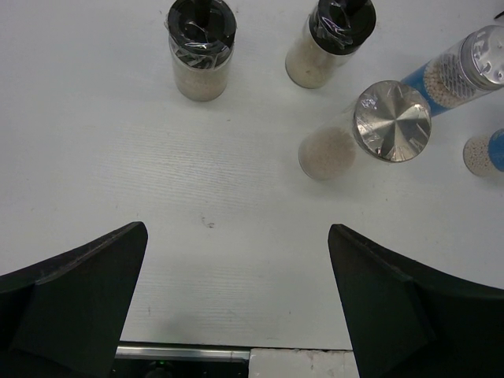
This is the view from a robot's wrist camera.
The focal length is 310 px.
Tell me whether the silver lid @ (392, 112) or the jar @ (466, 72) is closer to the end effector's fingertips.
The silver lid is nearest.
